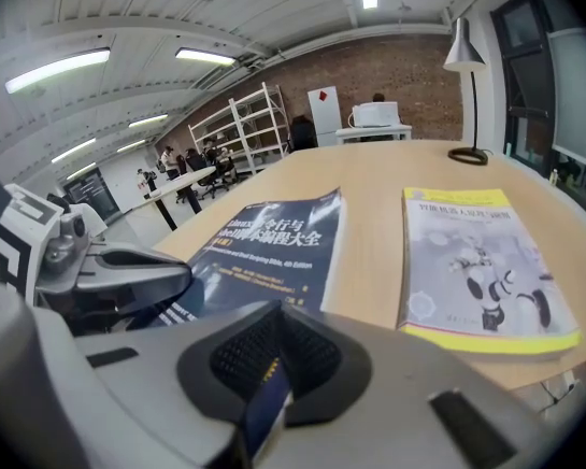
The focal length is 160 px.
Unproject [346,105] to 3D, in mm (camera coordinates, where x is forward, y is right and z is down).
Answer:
(2766, 1193, -2681)

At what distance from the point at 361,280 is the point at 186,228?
40.6 centimetres

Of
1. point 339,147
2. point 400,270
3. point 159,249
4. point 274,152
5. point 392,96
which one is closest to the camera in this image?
point 400,270

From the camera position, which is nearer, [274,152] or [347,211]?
[347,211]

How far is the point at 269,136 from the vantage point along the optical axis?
3.792 metres

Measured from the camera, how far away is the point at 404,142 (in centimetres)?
64.5

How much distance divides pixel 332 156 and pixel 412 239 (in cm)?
57.9

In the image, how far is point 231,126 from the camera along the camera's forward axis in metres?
3.545

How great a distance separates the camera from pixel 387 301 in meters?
0.136

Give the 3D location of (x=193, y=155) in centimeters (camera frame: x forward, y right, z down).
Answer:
(275.0, -206.1, -162.6)

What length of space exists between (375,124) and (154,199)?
7.651 ft

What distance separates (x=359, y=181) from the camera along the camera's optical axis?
365 mm

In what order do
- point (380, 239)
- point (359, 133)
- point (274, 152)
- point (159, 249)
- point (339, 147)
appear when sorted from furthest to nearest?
point (274, 152)
point (359, 133)
point (339, 147)
point (159, 249)
point (380, 239)

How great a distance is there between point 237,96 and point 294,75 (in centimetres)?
173.2

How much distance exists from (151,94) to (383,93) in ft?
16.230

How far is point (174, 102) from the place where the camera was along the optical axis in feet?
10.620

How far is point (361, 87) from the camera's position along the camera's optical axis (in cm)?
240.7

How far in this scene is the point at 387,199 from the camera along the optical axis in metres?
0.274

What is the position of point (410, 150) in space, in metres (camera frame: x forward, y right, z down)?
(0.525, 0.475, -0.325)

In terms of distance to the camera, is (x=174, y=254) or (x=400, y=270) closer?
(x=400, y=270)

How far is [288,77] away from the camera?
8.934ft

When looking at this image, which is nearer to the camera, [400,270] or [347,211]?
[400,270]

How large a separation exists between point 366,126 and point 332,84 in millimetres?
2140
